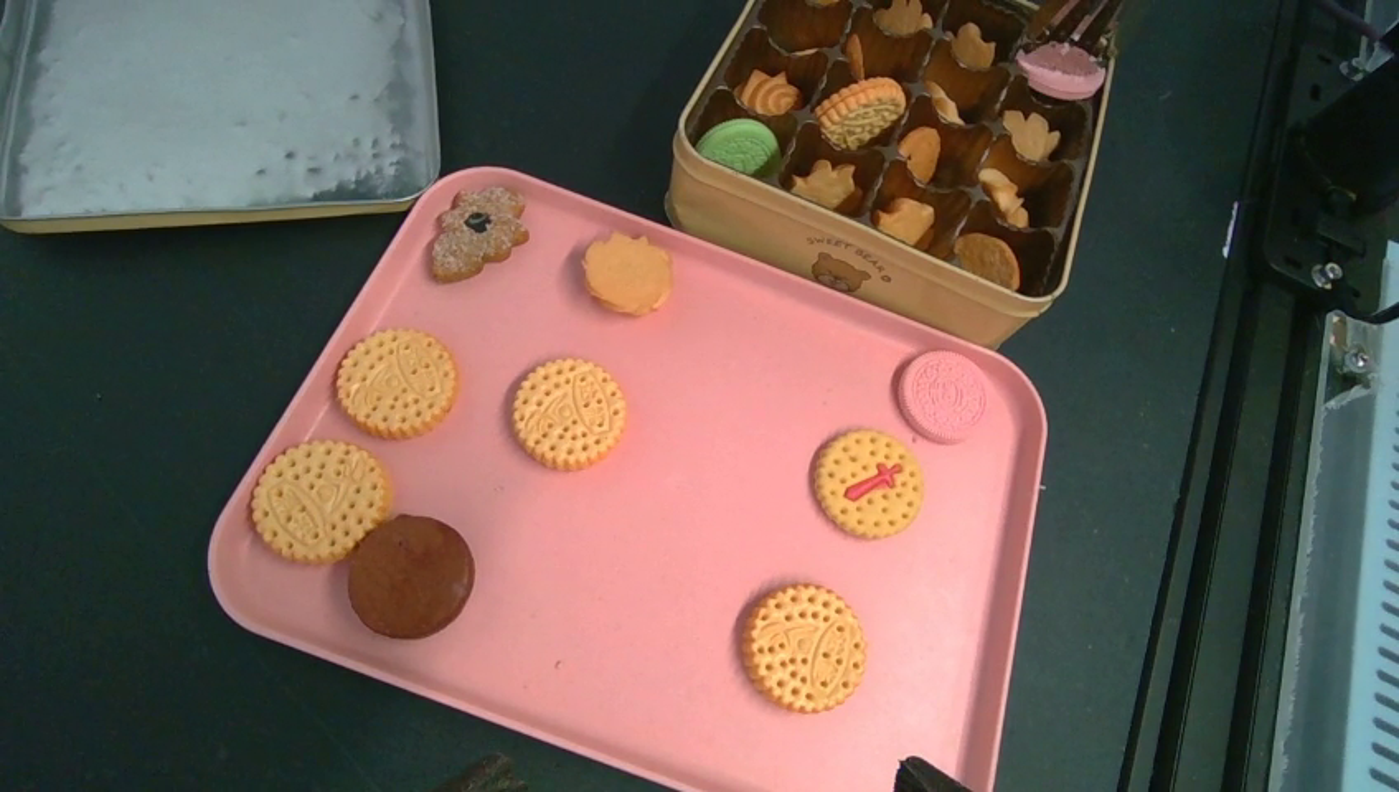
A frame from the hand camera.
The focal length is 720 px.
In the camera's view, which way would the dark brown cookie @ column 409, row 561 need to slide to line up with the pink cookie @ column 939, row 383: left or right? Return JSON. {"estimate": "right"}
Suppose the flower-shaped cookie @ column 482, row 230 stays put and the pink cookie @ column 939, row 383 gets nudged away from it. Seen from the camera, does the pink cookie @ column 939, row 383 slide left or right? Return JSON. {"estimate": "right"}
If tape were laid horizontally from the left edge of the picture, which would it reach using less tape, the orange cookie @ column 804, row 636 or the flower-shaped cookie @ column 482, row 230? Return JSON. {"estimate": "the flower-shaped cookie"}
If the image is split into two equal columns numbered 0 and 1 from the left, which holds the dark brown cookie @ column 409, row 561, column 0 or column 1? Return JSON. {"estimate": "column 0"}
